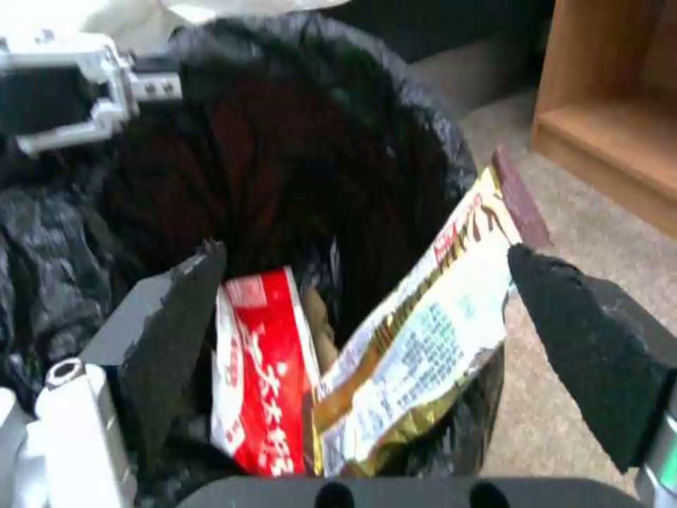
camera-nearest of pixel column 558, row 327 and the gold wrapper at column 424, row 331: pixel column 558, row 327
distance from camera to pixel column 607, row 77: 80 centimetres
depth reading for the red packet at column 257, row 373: 30 centimetres
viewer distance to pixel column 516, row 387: 46 centimetres
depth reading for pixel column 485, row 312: 14 centimetres
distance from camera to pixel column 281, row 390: 30 centimetres
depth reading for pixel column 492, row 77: 98 centimetres
